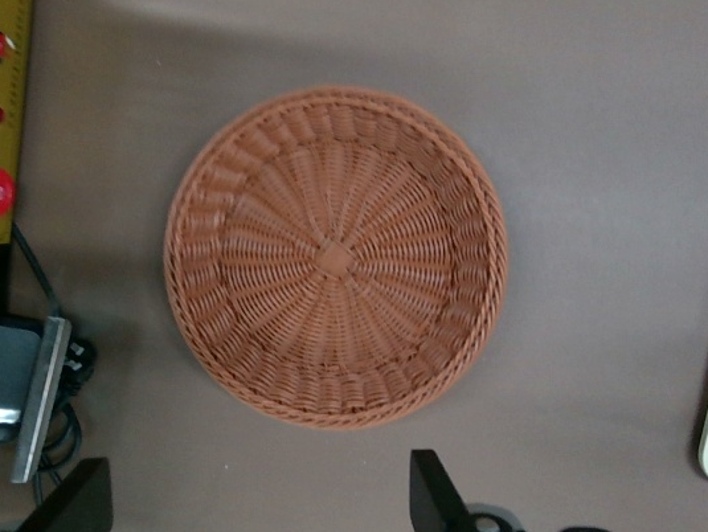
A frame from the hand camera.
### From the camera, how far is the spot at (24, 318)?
47.4 cm

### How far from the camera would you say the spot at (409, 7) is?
47.3 cm

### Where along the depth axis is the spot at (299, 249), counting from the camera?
48.0 cm

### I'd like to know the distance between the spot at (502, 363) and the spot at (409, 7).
34.4 cm

